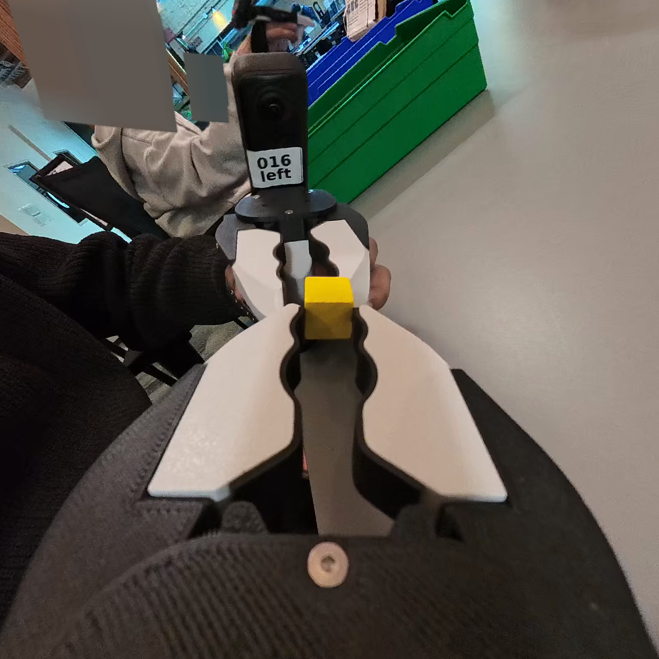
depth to pixel (362, 130) - 16.5 inches.
depth of pixel (173, 354) - 20.1 inches.
farther from lens, pixel (616, 497) or pixel (640, 197) - Pixel (640, 197).
distance from camera to pixel (248, 421) - 3.1 inches.
depth at pixel (291, 237) - 9.3 inches.
